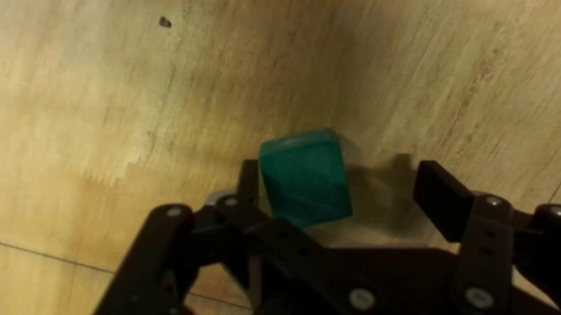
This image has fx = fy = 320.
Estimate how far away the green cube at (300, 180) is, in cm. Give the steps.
Actual span ~ 3.8 cm
Opposite edges: (265, 189), (345, 171)
Span in the image = sqrt((345 - 265)**2 + (189 - 171)**2) = 82 px
Depth = focal length * actual span / span in the image = 320 * 3.8 / 82 = 14.8 cm
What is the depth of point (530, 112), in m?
0.172
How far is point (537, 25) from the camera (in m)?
0.162
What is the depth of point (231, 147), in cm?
17.5
